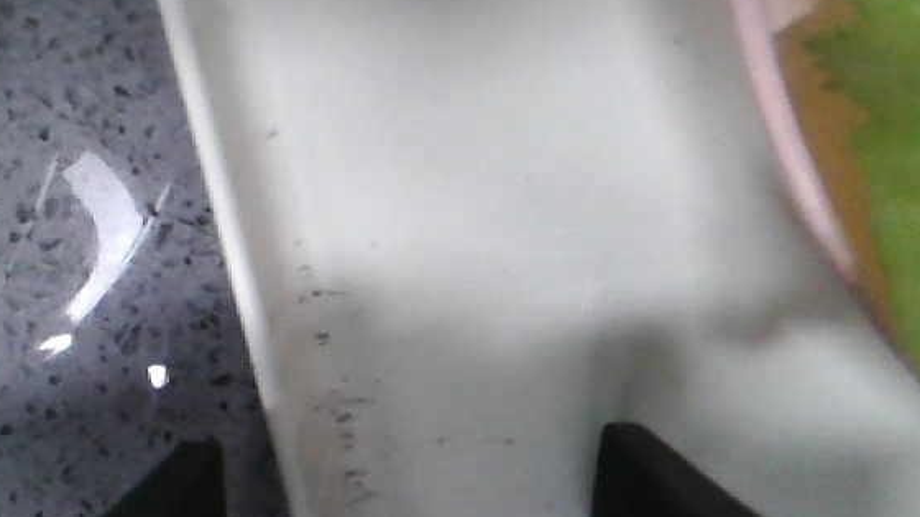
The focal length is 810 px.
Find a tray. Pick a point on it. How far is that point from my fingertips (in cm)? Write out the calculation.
Where the fingertips would meet: pixel (407, 480), depth ≈ 12.0 cm
Tray: pixel (441, 219), depth ≈ 12.5 cm
Ahead = object depth − fingertip depth = 12.5 − 12.0 = 0.5 cm
Right of the fingertips ≈ 0.5 cm
Down from the fingertips ≈ -3.9 cm
Total distance = √(ahead² + right² + down²) = √(0.5² + 0.5² + (-3.9)²) = 4.0 cm
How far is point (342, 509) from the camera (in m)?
0.129
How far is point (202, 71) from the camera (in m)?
0.122
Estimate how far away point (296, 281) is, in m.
0.127
